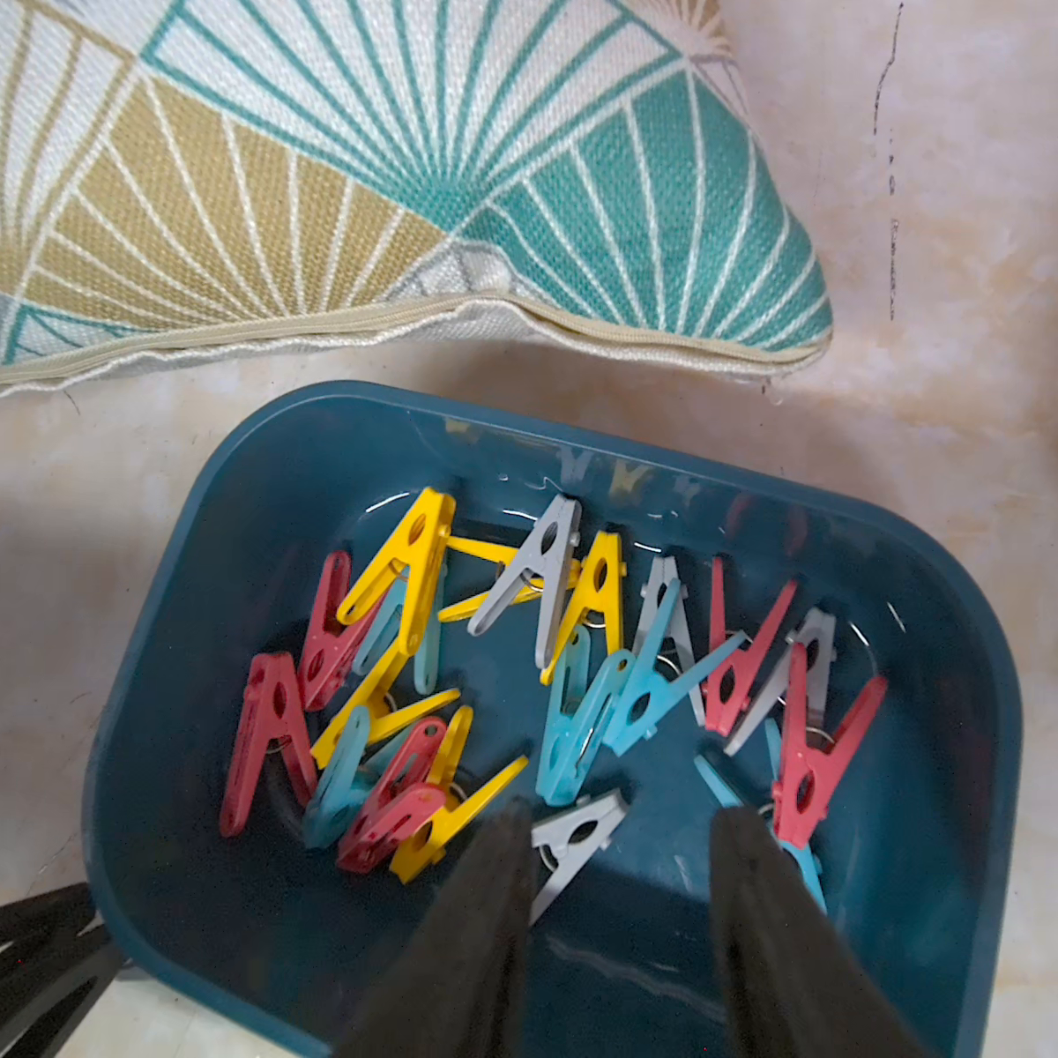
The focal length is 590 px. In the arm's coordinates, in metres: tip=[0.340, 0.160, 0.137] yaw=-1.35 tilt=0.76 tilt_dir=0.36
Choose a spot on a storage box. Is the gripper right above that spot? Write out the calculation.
Storage box: pixel (146, 696)
Spot straight below the gripper: (662, 774)
Error right in the image ≈ -0.157 m
Error up in the image ≈ 0.023 m
Image right, in the arm's axes = (cos(yaw), sin(yaw)) = (cos(-1.35), sin(-1.35)) = (0.219, -0.976)
Image up, in the arm's axes = (-sin(yaw), cos(yaw)) = (0.976, 0.219)
Move = error right · image right + error up · image up = -0.157 · (0.219, -0.976) + 0.023 · (0.976, 0.219) = (-0.012, 0.158) m
New position = tip + move = (0.340, 0.160) + (-0.012, 0.158) = (0.328, 0.318) m
Distance to move = √((-0.012)² + 0.158²) = 0.158 m
Lined up (within 0.02 m)? 0.158 ≥ 0.02, so no
